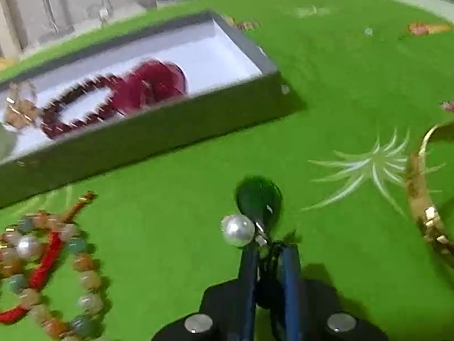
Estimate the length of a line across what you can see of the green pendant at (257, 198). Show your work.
Actual span ≈ 2.7 cm
Endpoints: (241, 180), (278, 220)
Apparent span = √((278 - 241)² + (220 - 180)²) = 54 px
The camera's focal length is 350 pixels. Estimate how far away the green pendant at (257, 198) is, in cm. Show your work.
Depth = focal length · actual span / apparent span = 350 · 2.7 / 54 = 17.5 cm
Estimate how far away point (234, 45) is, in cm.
28.0
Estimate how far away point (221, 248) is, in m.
0.15
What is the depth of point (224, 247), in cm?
14.8
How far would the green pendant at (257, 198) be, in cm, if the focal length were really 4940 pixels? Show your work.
Depth = focal length · actual span / apparent span = 4940 · 2.7 / 54 = 247.0 cm
